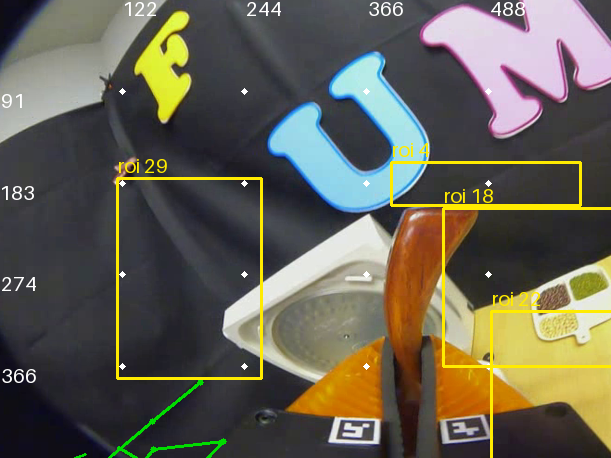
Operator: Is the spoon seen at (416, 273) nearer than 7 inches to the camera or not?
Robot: Yes
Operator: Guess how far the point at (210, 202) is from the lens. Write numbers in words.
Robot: Thirty-three inches
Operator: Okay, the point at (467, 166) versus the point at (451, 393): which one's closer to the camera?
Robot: The point at (451, 393)
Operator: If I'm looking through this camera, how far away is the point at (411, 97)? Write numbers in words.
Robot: Nineteen inches
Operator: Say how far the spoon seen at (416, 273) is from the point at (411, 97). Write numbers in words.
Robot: Twenty inches
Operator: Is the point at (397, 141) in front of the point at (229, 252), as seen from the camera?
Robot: Yes
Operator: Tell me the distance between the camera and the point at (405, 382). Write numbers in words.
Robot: Four inches
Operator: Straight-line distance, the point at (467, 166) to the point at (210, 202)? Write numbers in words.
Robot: Twenty-seven inches
